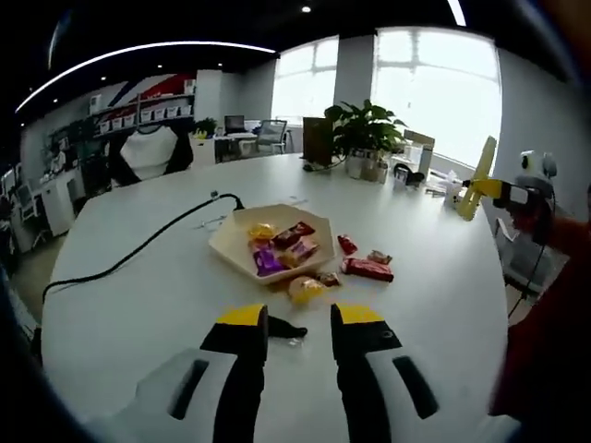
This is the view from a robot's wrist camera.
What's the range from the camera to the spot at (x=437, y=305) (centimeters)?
22.0 cm.
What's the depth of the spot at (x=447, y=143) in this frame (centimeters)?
164.5 cm.
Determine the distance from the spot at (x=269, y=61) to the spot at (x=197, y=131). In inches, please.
roughly 97.7 in
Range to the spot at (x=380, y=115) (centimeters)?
72.8 cm or so.
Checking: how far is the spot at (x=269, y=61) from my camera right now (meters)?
About 3.261 m from the camera.
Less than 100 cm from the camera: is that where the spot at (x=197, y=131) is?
no
